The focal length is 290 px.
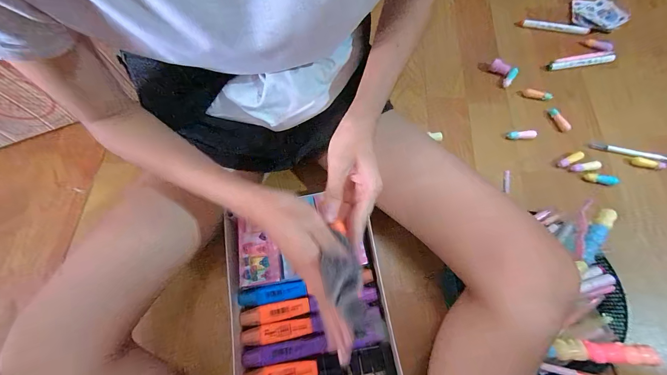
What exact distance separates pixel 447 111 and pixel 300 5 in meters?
0.448

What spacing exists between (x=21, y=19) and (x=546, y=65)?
0.815 m

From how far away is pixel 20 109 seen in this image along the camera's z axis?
520 millimetres

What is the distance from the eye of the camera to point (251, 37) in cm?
25.4

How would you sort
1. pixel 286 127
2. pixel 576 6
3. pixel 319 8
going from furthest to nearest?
1. pixel 576 6
2. pixel 286 127
3. pixel 319 8

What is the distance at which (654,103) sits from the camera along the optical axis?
568mm

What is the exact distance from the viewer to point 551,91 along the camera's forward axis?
0.594 meters

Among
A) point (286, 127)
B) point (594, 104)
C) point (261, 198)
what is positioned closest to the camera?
point (261, 198)

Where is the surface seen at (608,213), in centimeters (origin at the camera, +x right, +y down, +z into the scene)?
(41.8, 3.9, 43.3)

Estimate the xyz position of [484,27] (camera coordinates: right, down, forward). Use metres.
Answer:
(0.352, -0.374, 0.667)

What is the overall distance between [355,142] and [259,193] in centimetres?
11.1

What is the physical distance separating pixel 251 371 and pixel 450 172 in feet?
1.298

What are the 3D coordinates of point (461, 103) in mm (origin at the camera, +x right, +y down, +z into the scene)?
(270, -178, 601)

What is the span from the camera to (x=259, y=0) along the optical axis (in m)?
0.226

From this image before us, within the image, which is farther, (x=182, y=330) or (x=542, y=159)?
(x=542, y=159)

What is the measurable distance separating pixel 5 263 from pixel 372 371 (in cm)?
64.2

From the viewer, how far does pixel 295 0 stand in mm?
231

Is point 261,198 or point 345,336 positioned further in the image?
point 261,198

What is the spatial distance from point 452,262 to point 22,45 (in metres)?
0.468

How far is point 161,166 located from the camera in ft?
1.043

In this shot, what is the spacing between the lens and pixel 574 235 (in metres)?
0.427

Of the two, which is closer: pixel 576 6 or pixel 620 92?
pixel 620 92

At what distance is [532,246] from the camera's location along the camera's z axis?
1.039 ft
